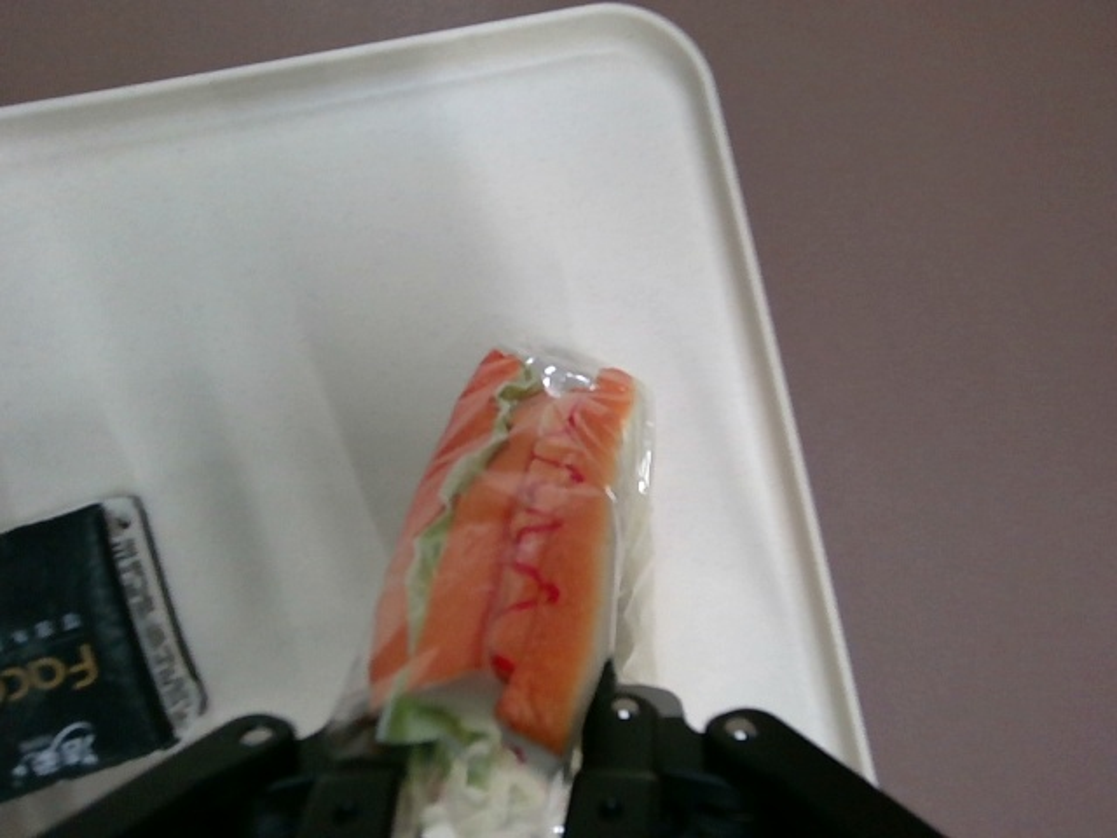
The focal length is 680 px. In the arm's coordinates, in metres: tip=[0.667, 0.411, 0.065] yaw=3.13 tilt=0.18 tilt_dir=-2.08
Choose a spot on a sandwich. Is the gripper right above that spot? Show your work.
Sandwich: at (513, 557)
Going straight down, the gripper lands at: (524, 651)
Gap right in the image ≈ -0.002 m
Gap up in the image ≈ 0.029 m
Image right, in the arm's axes = (cos(yaw), sin(yaw)) = (cos(3.13), sin(3.13)) = (-1.000, 0.012)
Image up, in the arm's axes = (-sin(yaw), cos(yaw)) = (-0.012, -1.000)
Move = gap right * image right + gap up * image up = -0.002 * (-1.000, 0.012) + 0.029 * (-0.012, -1.000) = (0.002, -0.029) m
New position = tip + move = (0.667, 0.411) + (0.002, -0.029) = (0.669, 0.382) m
Distance to move = sqrt(0.002^2 + (-0.029)^2) = 0.029 m
Lined up (within 0.02 m)? 0.029 >= 0.02, so no
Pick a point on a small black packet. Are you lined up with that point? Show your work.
Small black packet: at (79, 671)
Going straight down, the gripper lands at: (524, 651)
Gap right in the image ≈ -0.123 m
Gap up in the image ≈ -0.012 m
Image right, in the arm's axes = (cos(yaw), sin(yaw)) = (cos(3.13), sin(3.13)) = (-1.000, 0.012)
Image up, in the arm's axes = (-sin(yaw), cos(yaw)) = (-0.012, -1.000)
Move = gap right * image right + gap up * image up = -0.123 * (-1.000, 0.012) + (-0.012) * (-0.012, -1.000) = (0.123, 0.011) m
New position = tip + move = (0.667, 0.411) + (0.123, 0.011) = (0.790, 0.422) m
Distance to move = sqrt(0.123^2 + 0.011^2) = 0.123 m
Lined up (within 0.02 m)? 0.123 >= 0.02, so no
